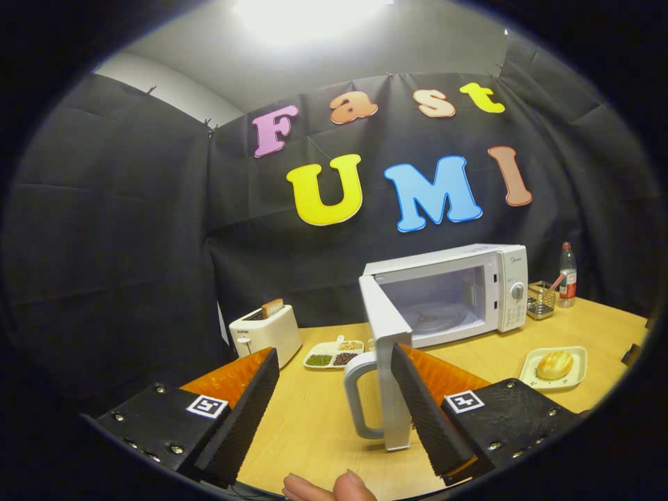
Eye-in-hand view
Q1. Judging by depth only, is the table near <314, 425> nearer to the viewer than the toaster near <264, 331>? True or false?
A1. true

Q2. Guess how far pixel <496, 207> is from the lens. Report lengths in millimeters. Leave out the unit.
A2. 695

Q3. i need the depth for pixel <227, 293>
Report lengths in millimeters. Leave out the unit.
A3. 949

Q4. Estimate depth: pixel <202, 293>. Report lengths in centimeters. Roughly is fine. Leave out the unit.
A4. 86

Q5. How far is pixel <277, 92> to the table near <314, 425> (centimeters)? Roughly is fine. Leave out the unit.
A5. 286

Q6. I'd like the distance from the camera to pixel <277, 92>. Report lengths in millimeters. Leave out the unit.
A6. 1831

